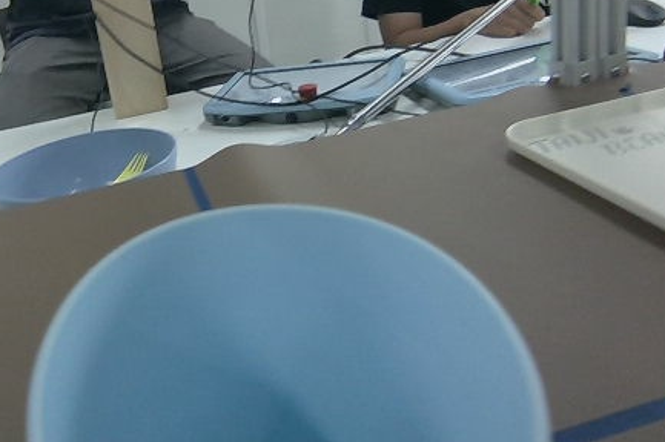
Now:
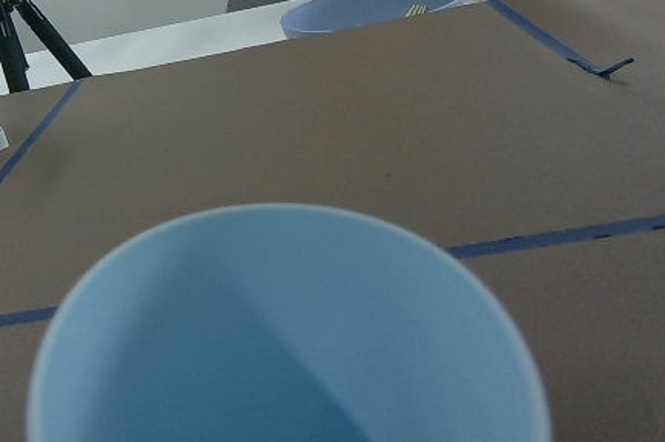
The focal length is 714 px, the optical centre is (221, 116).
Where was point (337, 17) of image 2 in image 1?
[57, 169]
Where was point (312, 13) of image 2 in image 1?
[29, 166]
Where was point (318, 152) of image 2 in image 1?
out of view
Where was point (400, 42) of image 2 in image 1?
[85, 225]
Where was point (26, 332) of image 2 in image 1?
out of view
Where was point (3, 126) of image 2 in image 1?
out of view
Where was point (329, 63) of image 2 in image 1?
[3, 256]
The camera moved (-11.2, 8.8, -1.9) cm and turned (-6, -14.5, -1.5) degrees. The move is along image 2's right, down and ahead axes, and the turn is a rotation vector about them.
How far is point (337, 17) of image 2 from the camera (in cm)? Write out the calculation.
In image 1: (57, 169)
Lens distortion: small
Without the rotation = (57, 169) rotated by (6, 14.5, 1.5) degrees = (240, 91)
Shift in x = 240 - 337 = -97 px
Pixels from centre = 240 - 221 = 19 px
Depth = (focal length * move right - pixels from centre * move ahead) / shift = (714 * (-11.2) - 19 * (-1.9)) / (-97) = (-7996.8 - (-36.1)) / (-97) = -7960.7 / (-97) = 82.1 cm
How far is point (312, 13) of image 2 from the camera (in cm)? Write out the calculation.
In image 1: (29, 166)
Lens distortion: small
Without the rotation = (29, 166) rotated by (6, 14.5, 1.5) degrees = (214, 88)
Shift in x = 214 - 312 = -98 px
Pixels from centre = 214 - 221 = -7 px
Depth = (focal length * move right - pixels from centre * move ahead) / shift = (714 * (-11.2) - (-7) * (-1.9)) / (-98) = (-7996.8 - 13.3) / (-98) = -8010.1 / (-98) = 81.7 cm
